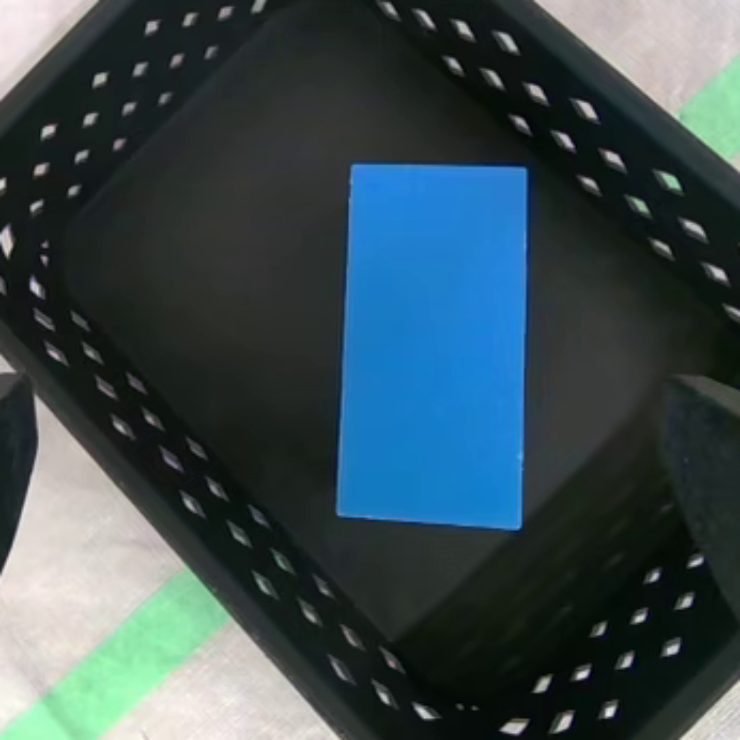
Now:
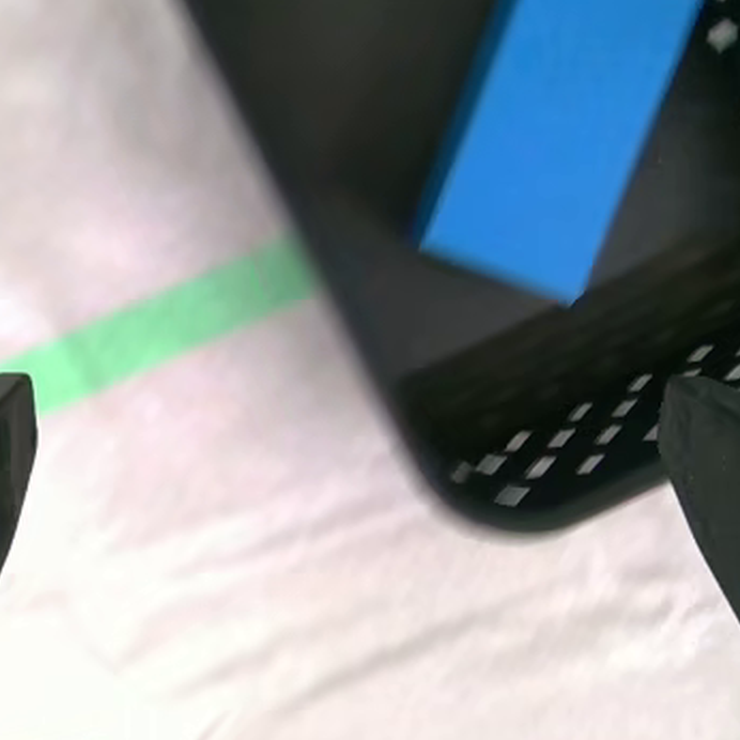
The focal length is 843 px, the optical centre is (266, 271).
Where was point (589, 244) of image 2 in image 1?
[511, 460]
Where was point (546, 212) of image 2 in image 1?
[452, 440]
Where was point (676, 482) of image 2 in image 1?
on the gripper
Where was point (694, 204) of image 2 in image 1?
[640, 355]
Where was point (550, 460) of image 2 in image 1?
[570, 714]
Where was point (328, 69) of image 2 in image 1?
[219, 342]
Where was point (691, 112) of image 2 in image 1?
[598, 263]
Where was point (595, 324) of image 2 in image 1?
[586, 517]
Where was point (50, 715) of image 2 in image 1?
out of view
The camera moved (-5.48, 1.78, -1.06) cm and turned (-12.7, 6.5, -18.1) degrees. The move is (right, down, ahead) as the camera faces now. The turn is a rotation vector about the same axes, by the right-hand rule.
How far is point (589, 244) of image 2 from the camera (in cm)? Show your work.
Match in image 1: (511, 460)
Lens distortion: small
With the camera's turn undone = (511, 460) rotated by (12.7, -6.5, 18.1) degrees = (367, 319)
Shift in x = 367 − 589 = -222 px
Pixels from centre = 367 − 266 = 101 px
Depth = (focal length × move right − pixels from centre × move ahead) / shift = (843 × (-5.48) − 101 × (-1.06)) / (-222) = (-4619.64 − (-107.06)) / (-222) = -4512.58 / (-222) = 20.3 cm
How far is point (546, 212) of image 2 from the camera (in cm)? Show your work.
Match in image 1: (452, 440)
Lens distortion: small
With the camera's turn undone = (452, 440) rotated by (12.7, -6.5, 18.1) degrees = (321, 285)
Shift in x = 321 − 546 = -225 px
Pixels from centre = 321 − 266 = 55 px
Depth = (focal length × move right − pixels from centre × move ahead) / shift = (843 × (-5.48) − 55 × (-1.06)) / (-225) = (-4619.64 − (-58.3)) / (-225) = -4561.34 / (-225) = 20.3 cm
